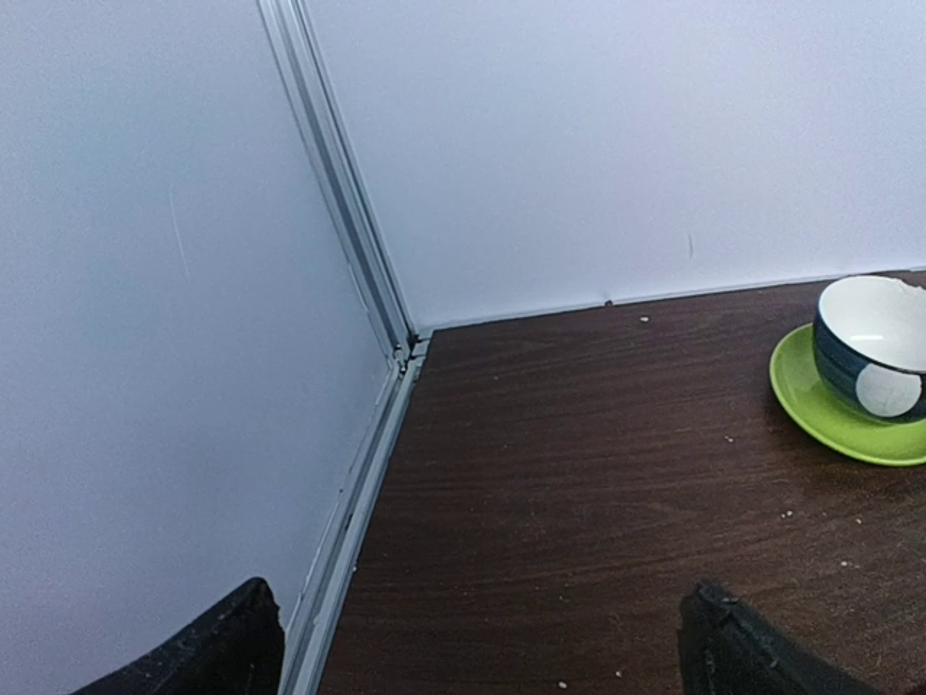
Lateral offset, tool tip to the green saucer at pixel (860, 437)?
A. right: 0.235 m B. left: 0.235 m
A.
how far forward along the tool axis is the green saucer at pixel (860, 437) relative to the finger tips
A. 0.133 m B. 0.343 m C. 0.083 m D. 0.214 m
A.
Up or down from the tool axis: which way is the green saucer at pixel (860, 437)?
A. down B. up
A.
